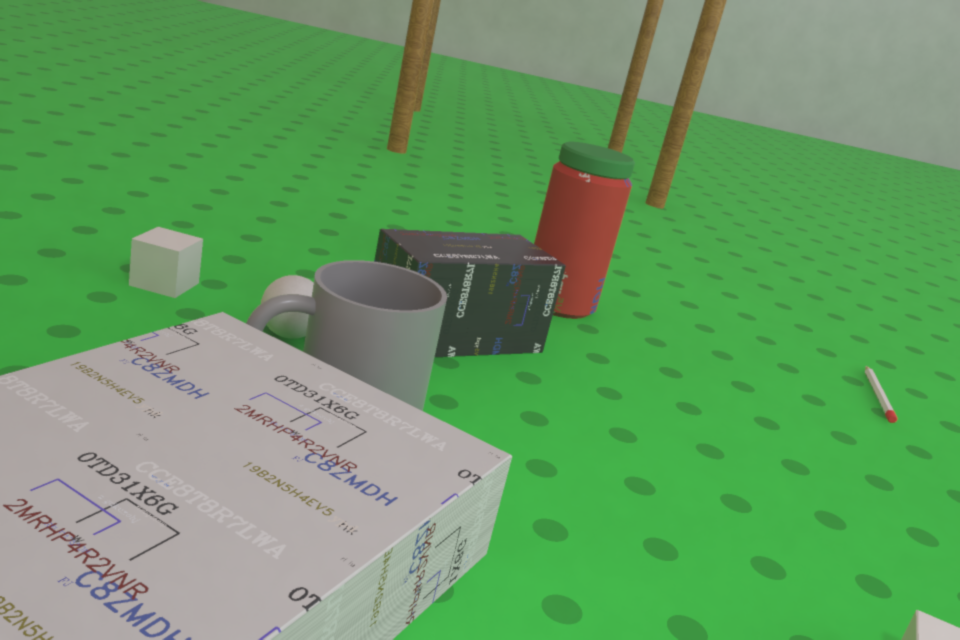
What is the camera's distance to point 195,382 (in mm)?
393

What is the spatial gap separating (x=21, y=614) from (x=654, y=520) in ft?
1.059

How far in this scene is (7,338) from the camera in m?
0.507

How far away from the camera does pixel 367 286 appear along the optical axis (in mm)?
533

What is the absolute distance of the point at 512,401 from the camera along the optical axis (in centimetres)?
57.2

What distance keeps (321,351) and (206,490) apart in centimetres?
16.6

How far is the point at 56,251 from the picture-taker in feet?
2.096

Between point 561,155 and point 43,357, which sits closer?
point 43,357

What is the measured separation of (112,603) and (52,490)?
63 mm

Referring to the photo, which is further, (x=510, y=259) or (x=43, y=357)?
(x=510, y=259)

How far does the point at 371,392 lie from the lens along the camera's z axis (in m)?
0.420

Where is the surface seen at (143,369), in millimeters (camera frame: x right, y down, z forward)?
(-154, 23, 394)

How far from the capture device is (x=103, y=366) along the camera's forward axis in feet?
1.276

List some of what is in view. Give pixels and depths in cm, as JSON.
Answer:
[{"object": "box", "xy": [482, 287], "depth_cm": 60.3}, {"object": "cube", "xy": [165, 261], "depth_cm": 60.0}]

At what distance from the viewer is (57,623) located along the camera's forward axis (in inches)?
9.85

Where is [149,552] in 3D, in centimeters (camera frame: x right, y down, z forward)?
(-11.0, 7.7, 28.5)

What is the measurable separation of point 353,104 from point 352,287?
102.8 centimetres

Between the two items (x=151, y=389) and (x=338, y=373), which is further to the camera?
(x=338, y=373)
